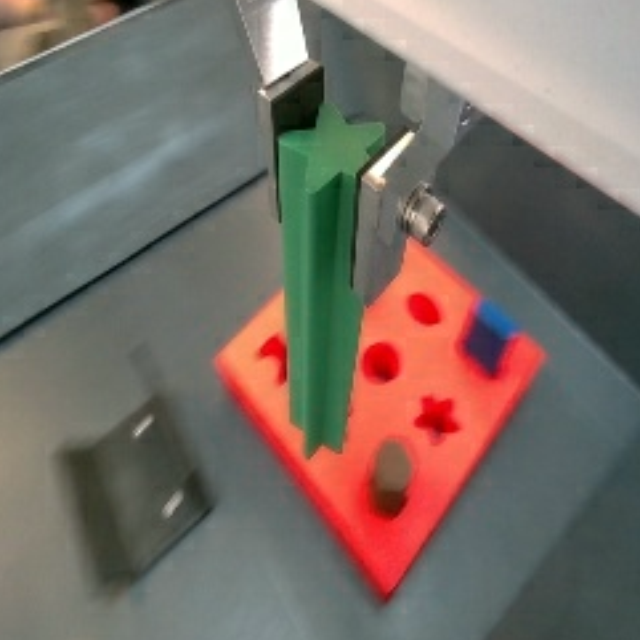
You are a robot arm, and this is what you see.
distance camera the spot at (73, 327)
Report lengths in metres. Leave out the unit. 0.501
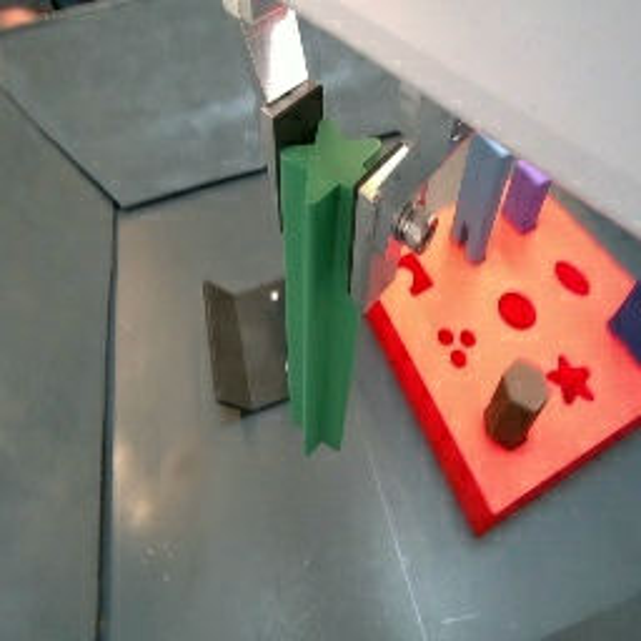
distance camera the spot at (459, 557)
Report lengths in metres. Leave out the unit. 0.322
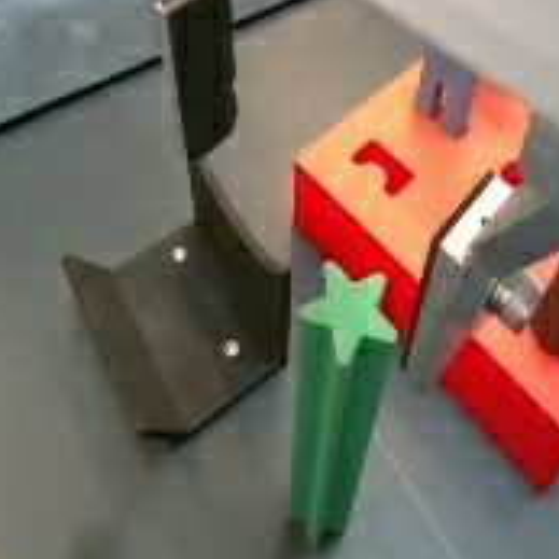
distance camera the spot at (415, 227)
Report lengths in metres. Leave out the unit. 0.337
